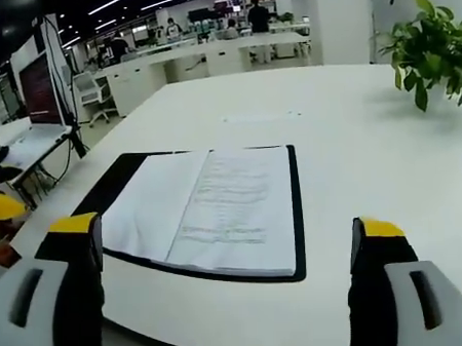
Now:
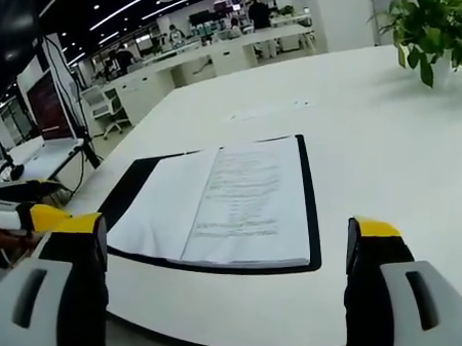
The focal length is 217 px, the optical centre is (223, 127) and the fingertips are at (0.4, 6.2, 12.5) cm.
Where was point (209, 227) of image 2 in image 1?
[196, 231]
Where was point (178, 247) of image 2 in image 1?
[163, 249]
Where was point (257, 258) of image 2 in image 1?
[243, 266]
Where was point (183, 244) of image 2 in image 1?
[168, 246]
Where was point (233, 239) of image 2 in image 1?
[220, 245]
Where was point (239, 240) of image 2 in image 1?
[226, 247]
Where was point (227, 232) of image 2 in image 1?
[214, 238]
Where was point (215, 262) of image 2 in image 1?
[201, 266]
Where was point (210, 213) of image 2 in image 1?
[198, 216]
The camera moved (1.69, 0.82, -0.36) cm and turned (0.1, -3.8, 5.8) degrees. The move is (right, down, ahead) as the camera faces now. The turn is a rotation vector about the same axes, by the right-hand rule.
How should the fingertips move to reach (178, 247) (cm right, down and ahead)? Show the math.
Match in image 1: (163, 249)
Lens distortion: too large to triangulate
Depth by eye ≈ 29.9 cm
Right of the camera ≈ -7.1 cm
Down from the camera ≈ 19.1 cm
Offset = (right, down, depth) - fingertips = (-7.1, 19.1, 29.9) - (0.4, 6.2, 12.5) = (-7.5, 12.9, 17.4) cm
Between the fingers? no
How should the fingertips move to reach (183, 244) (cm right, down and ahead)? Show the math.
Match in image 1: (168, 246)
Lens distortion: significant, but it mostly cancels in the depth
With the camera's turn undone = (168, 246) rotated by (-0.1, 3.8, -5.8) degrees = (195, 249)
Shift in x = 195 - 183 = 12 px
Pixels from centre = 195 - 223 = -28 px
Depth = (focal length × move right - pixels from centre × move ahead) / shift = (217 × 1.69 - (-28) × (-0.36)) / 12 = (366.73 - 10.08) / 12 = 356.65 / 12 = 29.7 cm
Right of the camera ≈ -6.2 cm
Down from the camera ≈ 18.2 cm
Offset = (right, down, depth) - fingertips = (-6.2, 18.2, 29.7) - (0.4, 6.2, 12.5) = (-6.6, 12.0, 17.2) cm
Between the fingers? no
